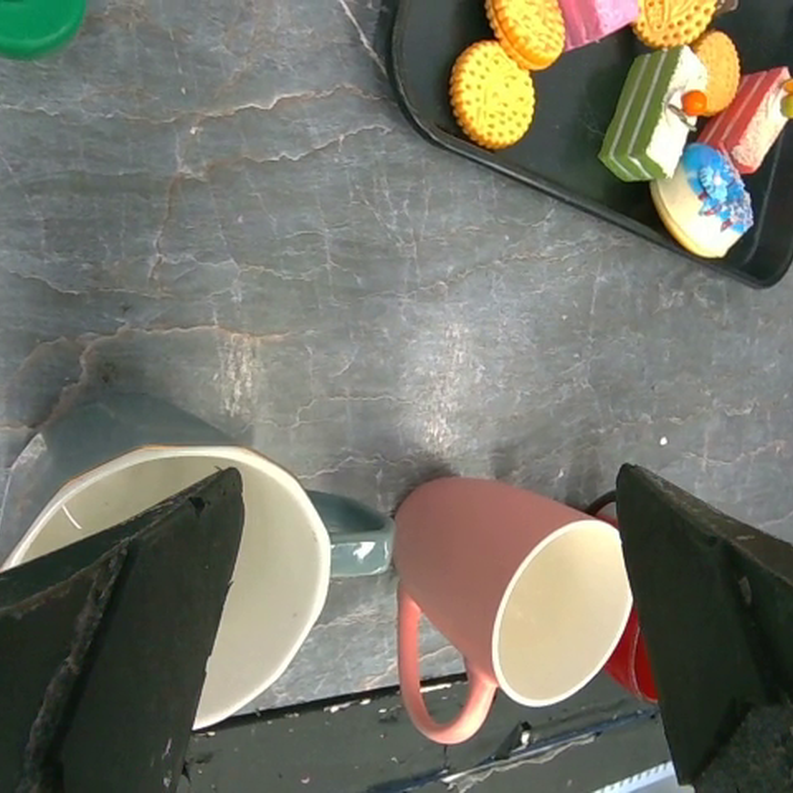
Question: Quick check: width of the cake slice at pixel 648,131? Answer in cm.
Answer: 4.4 cm

Question: Q: distance between the cake slice at pixel 648,131 and the pink mug at pixel 516,574? Answer in cm.
Answer: 24.6 cm

Question: which one closer to camera, the pink mug at pixel 516,574 or the cake slice at pixel 648,131?
Answer: the pink mug

